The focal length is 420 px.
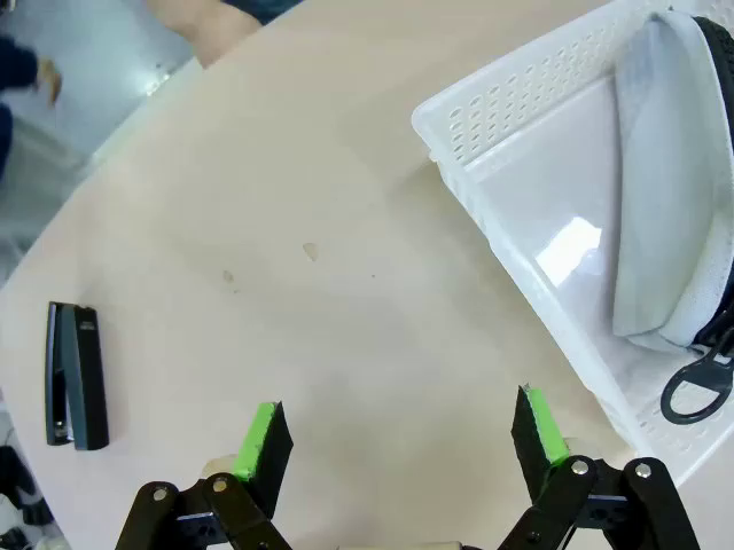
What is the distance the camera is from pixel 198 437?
25.8cm

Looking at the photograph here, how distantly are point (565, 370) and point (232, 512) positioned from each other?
20.4 centimetres

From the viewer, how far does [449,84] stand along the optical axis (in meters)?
0.26

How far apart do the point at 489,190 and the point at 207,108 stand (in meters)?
0.22

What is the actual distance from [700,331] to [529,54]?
0.15 m

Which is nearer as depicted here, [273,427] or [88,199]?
[273,427]

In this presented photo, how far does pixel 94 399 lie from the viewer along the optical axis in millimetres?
266

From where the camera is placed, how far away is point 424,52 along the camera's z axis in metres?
0.26

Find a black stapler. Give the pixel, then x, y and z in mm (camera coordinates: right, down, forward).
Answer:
(76, 374), at (-221, 71, 257)

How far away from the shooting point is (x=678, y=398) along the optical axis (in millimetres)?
190

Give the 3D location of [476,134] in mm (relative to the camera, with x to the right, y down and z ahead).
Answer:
(60, -80, 213)

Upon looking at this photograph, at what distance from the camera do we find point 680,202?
0.605 feet

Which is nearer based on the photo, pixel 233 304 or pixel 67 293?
pixel 233 304

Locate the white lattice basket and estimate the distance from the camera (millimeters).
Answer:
[506, 103], 199 millimeters

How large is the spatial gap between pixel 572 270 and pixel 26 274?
46.8cm

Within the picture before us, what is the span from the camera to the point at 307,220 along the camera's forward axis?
10.35 inches

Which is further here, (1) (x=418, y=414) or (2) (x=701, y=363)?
(1) (x=418, y=414)

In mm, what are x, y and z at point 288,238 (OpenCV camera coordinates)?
(-51, -27, 264)

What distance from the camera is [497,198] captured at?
24.0 cm
